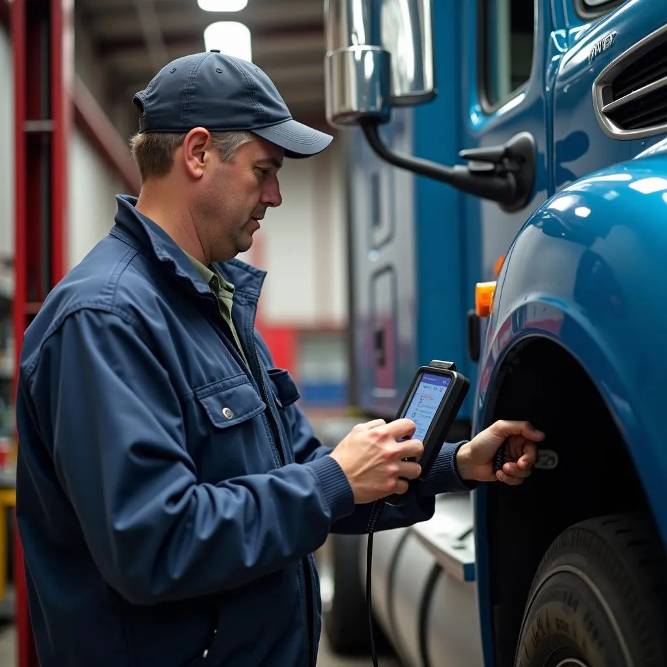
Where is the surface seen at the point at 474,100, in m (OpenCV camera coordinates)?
(0.33, -0.55, 2.15)

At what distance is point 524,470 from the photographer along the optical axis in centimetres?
140

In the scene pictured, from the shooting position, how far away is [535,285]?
1181 mm

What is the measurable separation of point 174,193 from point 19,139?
2.34m

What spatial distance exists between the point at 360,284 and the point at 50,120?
1.36 meters

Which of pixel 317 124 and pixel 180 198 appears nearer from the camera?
pixel 180 198

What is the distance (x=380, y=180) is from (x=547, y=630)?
2079 millimetres

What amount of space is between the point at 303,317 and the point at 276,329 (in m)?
1.13

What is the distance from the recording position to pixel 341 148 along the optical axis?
409 centimetres

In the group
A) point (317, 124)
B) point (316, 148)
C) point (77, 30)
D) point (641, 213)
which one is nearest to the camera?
point (641, 213)

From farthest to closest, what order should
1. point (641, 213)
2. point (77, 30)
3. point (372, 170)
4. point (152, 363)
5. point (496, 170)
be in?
point (77, 30) → point (372, 170) → point (496, 170) → point (152, 363) → point (641, 213)

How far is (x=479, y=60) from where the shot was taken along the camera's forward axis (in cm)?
214

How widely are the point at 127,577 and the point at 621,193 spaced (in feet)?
2.41

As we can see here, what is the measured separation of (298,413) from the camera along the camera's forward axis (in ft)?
5.84

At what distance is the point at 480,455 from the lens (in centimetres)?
145

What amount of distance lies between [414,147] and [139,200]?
127 centimetres

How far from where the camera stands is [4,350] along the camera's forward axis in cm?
575

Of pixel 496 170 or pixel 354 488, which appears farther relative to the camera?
pixel 496 170

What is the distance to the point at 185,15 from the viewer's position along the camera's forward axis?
926 cm

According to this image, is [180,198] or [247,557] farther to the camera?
[180,198]

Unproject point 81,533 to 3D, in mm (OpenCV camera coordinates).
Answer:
(-348, 276, 1250)

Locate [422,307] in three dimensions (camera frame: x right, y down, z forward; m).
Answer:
(0.25, -0.07, 2.54)

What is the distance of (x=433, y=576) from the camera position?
2.29 metres
